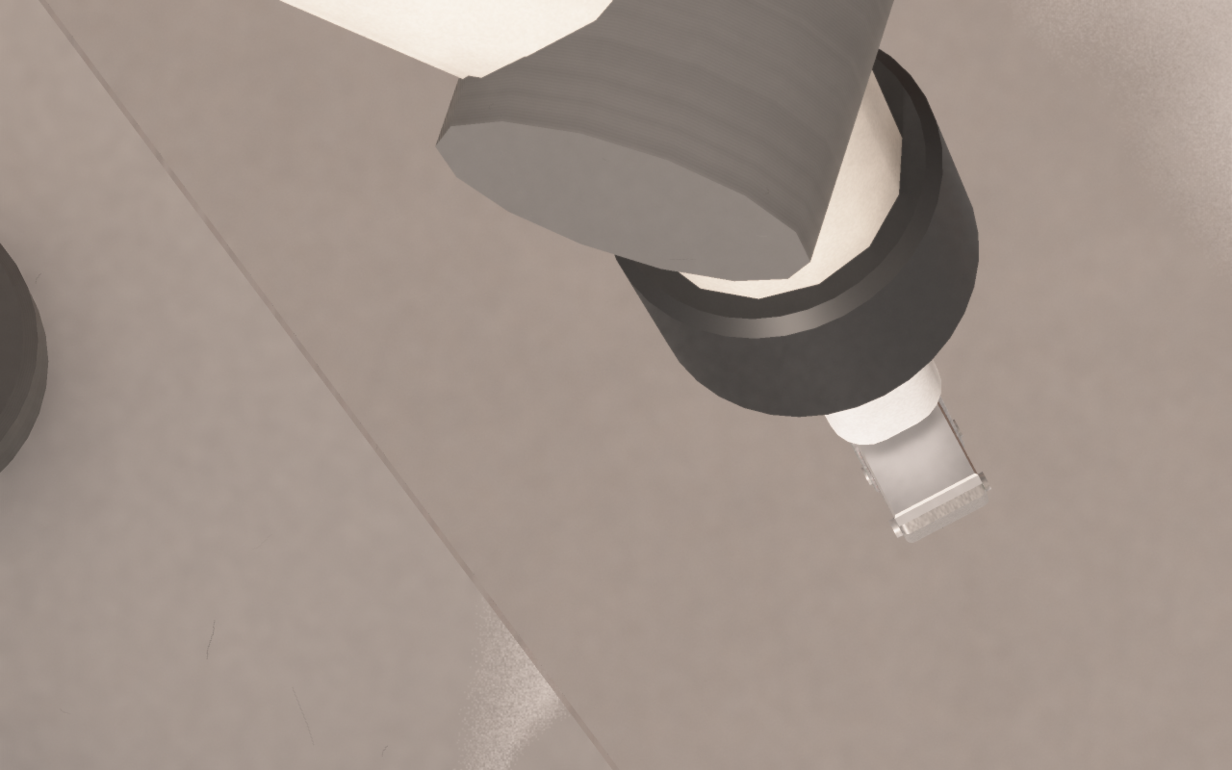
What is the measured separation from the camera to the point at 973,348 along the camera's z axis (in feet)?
6.717

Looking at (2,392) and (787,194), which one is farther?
(2,392)

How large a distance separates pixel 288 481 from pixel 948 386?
2.603ft

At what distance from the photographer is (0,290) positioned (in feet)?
4.179

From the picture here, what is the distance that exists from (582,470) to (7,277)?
77.8 centimetres

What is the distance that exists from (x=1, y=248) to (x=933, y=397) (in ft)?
1.488

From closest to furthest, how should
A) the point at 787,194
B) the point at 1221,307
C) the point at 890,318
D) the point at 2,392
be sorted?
the point at 787,194 < the point at 890,318 < the point at 2,392 < the point at 1221,307

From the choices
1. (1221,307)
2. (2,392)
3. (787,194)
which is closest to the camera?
(787,194)

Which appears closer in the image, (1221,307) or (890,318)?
(890,318)

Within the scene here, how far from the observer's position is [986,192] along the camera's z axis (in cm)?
206.7

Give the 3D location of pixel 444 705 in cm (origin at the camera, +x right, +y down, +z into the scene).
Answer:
(-5.3, 9.9, 128.0)

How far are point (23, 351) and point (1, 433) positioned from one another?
26mm

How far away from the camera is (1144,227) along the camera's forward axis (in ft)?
6.771

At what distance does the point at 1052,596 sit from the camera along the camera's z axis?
2.018 metres

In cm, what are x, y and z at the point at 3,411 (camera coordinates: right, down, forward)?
(-18.8, 0.8, 126.5)

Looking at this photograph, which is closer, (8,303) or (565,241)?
(8,303)

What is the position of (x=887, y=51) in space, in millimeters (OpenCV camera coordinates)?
(138, -169, 2084)

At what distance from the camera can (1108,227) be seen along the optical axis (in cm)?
206.3

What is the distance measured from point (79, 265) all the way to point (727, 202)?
1.910 ft

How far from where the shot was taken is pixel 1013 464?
2.033 metres

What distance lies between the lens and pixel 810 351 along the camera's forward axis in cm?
85.2

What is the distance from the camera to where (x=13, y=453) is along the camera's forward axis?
4.232ft

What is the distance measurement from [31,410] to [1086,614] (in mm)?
847
